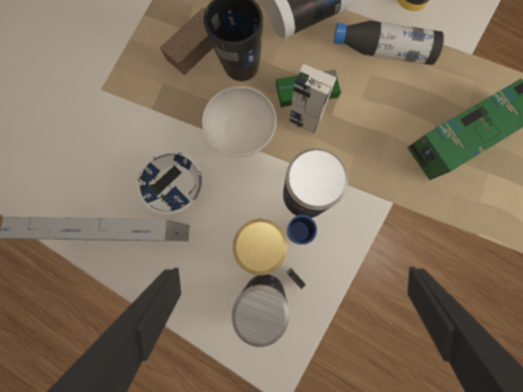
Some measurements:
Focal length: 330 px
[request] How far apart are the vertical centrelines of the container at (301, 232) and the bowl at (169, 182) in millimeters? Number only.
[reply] 182
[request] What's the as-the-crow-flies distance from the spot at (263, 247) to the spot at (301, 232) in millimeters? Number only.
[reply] 139
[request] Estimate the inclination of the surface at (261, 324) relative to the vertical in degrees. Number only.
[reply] 90
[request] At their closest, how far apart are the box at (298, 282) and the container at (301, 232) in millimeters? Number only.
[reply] 30
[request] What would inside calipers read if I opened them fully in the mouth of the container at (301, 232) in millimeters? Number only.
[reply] 30
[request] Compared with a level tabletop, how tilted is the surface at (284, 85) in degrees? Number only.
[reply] 0
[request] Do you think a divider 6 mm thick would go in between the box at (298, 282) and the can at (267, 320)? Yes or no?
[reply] Yes.
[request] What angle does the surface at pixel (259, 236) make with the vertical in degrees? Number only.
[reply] 90
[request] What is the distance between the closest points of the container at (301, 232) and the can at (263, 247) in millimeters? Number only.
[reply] 6
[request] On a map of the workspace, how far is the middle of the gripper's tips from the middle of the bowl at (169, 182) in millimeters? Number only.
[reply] 171
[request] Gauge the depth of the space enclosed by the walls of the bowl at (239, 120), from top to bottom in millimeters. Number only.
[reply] 28
